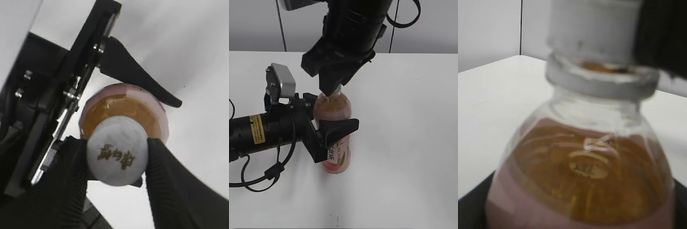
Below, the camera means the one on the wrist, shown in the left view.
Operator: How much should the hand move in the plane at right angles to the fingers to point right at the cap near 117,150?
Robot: 0 millimeters to the left and 11 millimeters up.
